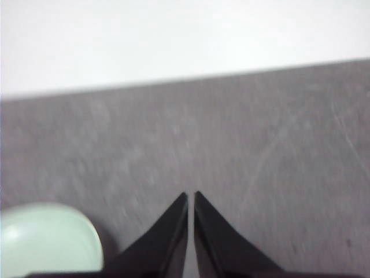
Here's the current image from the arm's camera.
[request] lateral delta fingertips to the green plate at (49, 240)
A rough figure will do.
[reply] 6 inches left
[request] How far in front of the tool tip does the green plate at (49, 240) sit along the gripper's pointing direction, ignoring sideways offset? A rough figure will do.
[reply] 5 inches
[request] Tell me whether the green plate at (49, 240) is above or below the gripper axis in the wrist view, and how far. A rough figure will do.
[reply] 6 inches down
